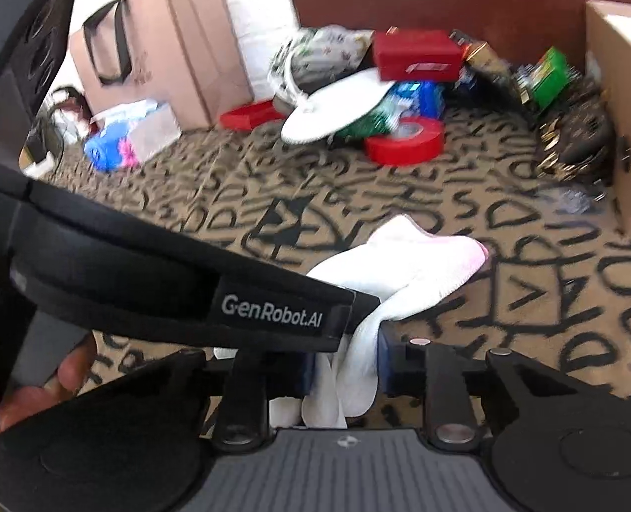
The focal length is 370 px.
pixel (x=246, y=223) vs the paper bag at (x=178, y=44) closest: pixel (x=246, y=223)
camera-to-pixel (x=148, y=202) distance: 39.1 centimeters
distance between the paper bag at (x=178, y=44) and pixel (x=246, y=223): 32.6 centimeters
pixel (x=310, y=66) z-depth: 37.8 centimeters
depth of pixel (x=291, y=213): 29.1 centimeters
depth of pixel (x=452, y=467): 4.9 centimeters
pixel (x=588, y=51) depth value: 27.1 centimeters
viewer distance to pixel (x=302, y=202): 29.6 centimeters
